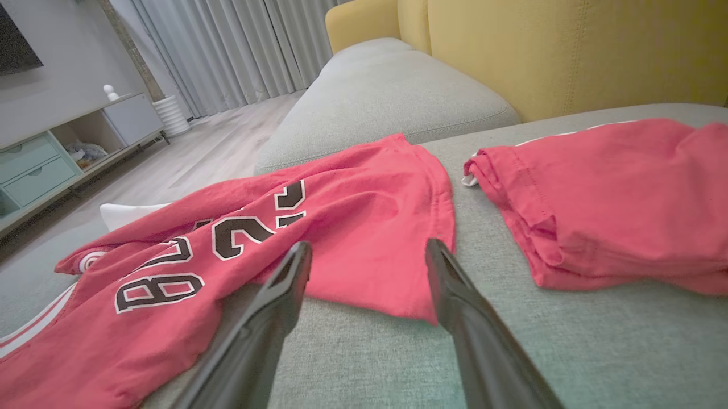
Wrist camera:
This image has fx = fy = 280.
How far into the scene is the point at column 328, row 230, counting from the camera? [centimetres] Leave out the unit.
22.7
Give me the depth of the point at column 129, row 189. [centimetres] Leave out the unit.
182.1
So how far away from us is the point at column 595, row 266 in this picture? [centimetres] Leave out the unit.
14.1
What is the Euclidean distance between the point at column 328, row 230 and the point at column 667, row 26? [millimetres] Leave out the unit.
550
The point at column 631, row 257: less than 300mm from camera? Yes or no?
yes
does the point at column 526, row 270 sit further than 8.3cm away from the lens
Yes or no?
yes
